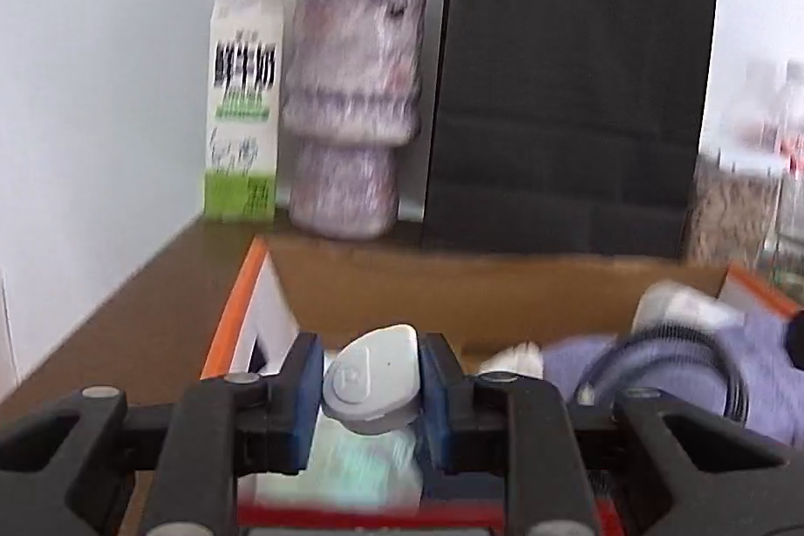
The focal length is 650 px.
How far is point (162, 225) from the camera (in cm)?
76.9
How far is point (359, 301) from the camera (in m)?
0.404
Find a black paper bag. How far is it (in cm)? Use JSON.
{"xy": [578, 29], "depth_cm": 56.4}
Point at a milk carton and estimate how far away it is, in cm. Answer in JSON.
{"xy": [248, 13], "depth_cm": 60.4}
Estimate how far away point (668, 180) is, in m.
0.574
